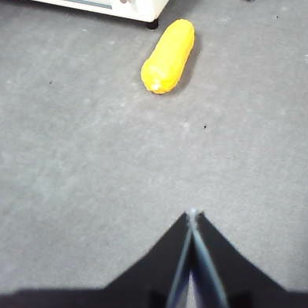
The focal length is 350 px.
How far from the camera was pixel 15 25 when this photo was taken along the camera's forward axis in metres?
0.563

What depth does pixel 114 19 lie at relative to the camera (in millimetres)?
548

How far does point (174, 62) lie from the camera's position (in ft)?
1.410

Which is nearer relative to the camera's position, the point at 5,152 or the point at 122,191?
the point at 122,191

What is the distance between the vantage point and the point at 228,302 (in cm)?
7.1

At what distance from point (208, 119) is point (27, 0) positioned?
0.384m

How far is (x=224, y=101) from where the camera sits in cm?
42.9

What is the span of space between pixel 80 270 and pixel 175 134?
0.174 metres

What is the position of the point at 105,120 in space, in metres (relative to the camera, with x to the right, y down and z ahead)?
(-0.057, -0.040, 0.434)

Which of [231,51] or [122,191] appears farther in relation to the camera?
[231,51]

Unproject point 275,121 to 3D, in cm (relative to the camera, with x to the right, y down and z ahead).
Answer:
(14.1, -3.8, 40.1)

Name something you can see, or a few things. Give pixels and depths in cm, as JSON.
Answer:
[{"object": "elongated yellow cob", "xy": [169, 55], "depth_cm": 43.3}]

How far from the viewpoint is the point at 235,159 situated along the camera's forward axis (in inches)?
14.91

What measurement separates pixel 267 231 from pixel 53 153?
9.70 inches

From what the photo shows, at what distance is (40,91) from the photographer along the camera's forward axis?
47.5 centimetres

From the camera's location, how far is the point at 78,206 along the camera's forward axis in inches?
14.60

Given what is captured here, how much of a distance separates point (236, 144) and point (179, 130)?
0.223ft

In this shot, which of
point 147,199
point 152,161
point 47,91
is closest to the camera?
point 147,199
